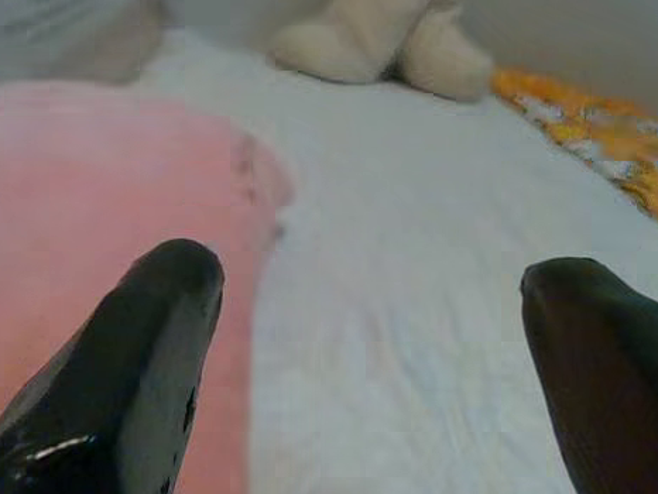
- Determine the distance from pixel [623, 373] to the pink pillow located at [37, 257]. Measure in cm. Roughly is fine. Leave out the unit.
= 24
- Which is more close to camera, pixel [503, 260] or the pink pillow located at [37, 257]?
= pink pillow located at [37, 257]
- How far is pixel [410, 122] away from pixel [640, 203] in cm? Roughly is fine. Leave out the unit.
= 36
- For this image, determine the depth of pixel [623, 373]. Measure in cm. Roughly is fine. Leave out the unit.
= 7
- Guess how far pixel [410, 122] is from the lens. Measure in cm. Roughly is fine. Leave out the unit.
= 95
